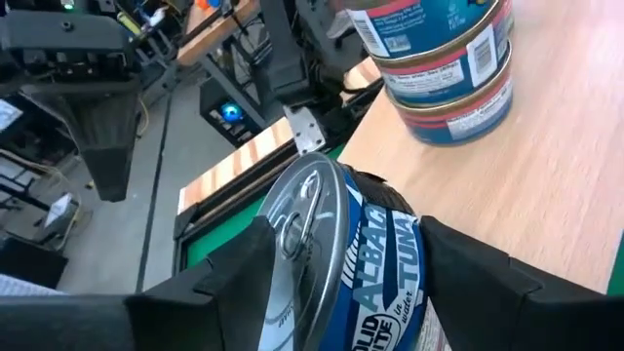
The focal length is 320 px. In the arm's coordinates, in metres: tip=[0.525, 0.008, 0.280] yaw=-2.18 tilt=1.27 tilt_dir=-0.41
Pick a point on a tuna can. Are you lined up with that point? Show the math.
Tuna can: pixel (382, 265)
Going straight down, the gripper lands at: (344, 233)
Error right in the picture ≈ 0.013 m
Error up in the picture ≈ -0.020 m
Picture right, in the arm's axes = (cos(yaw), sin(yaw)) = (cos(-2.18), sin(-2.18)) = (-0.572, -0.820)
Picture up, in the arm's axes = (-sin(yaw), cos(yaw)) = (0.820, -0.572)
Move = error right · picture right + error up · picture up = 0.013 · (-0.572, -0.820) + (-0.020) · (0.820, -0.572) = (-0.024, 0.001) m
Target = tip + move = (0.525, 0.008) + (-0.024, 0.001) = (0.501, 0.009) m
Length of the move = √((-0.024)² + 0.001²) = 0.024 m
Lined up (within 0.02 m)? 0.024 ≥ 0.02, so no
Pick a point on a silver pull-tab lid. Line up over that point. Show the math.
Silver pull-tab lid: pixel (300, 226)
Going straight down, the gripper lands at: (344, 233)
Error right in the picture ≈ -0.009 m
Error up in the picture ≈ -0.003 m
Picture right, in the arm's axes = (cos(yaw), sin(yaw)) = (cos(-2.18), sin(-2.18)) = (-0.572, -0.820)
Picture up, in the arm's axes = (-sin(yaw), cos(yaw)) = (0.820, -0.572)
Move = error right · picture right + error up · picture up = -0.009 · (-0.572, -0.820) + (-0.003) · (0.820, -0.572) = (0.003, 0.009) m
Target = tip + move = (0.525, 0.008) + (0.003, 0.009) = (0.528, 0.017) m
Length of the move = √(0.003² + 0.009²) = 0.009 m
Lined up before moving (within 0.02 m)? 0.009 < 0.02, so yes
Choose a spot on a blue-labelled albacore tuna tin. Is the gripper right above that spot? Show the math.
Blue-labelled albacore tuna tin: pixel (346, 258)
Going straight down, the gripper lands at: (344, 233)
Error right in the picture ≈ 0.007 m
Error up in the picture ≈ -0.022 m
Picture right, in the arm's axes = (cos(yaw), sin(yaw)) = (cos(-2.18), sin(-2.18)) = (-0.572, -0.820)
Picture up, in the arm's axes = (-sin(yaw), cos(yaw)) = (0.820, -0.572)
Move = error right · picture right + error up · picture up = 0.007 · (-0.572, -0.820) + (-0.022) · (0.820, -0.572) = (-0.022, 0.007) m
Target = tip + move = (0.525, 0.008) + (-0.022, 0.007) = (0.503, 0.015) m
Length of the move = √((-0.022)² + 0.007²) = 0.023 m
Lined up (within 0.02 m)? 0.023 ≥ 0.02, so no
